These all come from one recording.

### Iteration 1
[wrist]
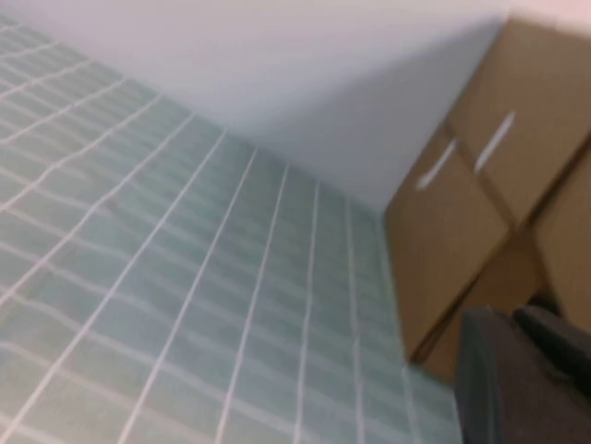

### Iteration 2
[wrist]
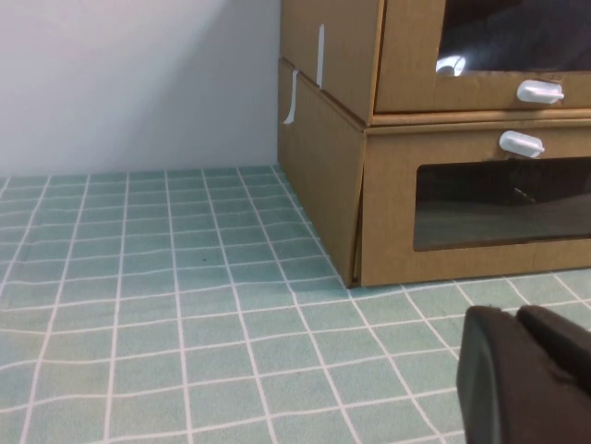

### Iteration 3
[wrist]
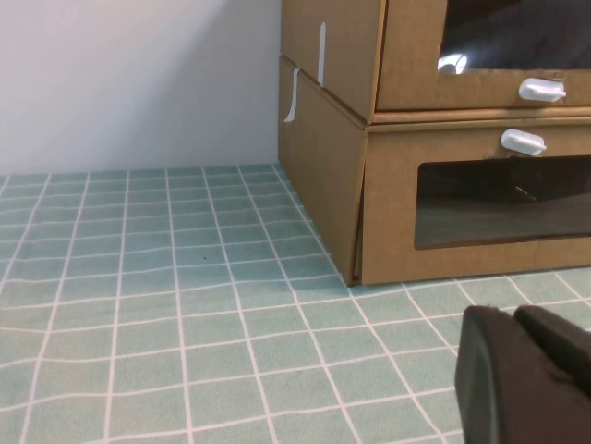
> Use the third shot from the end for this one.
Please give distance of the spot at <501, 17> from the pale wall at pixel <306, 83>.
roughly 246mm
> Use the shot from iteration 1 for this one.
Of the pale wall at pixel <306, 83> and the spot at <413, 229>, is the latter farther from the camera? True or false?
false
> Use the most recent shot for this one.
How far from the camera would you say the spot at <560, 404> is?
roughly 79mm
